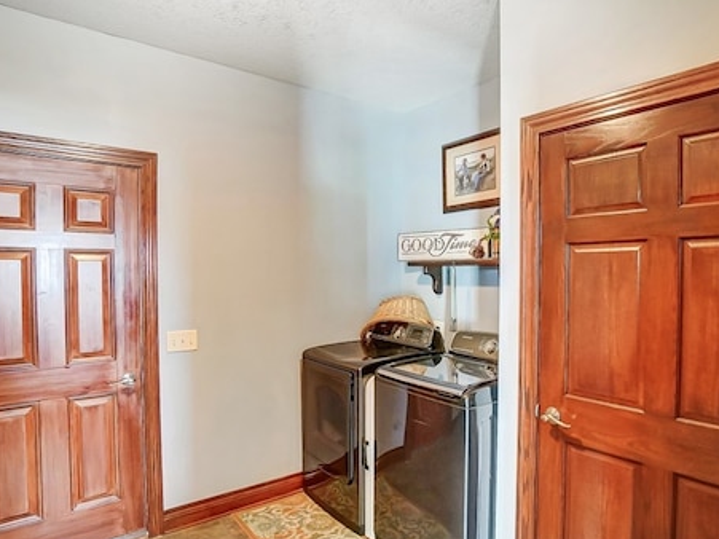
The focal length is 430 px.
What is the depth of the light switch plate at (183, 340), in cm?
245.3
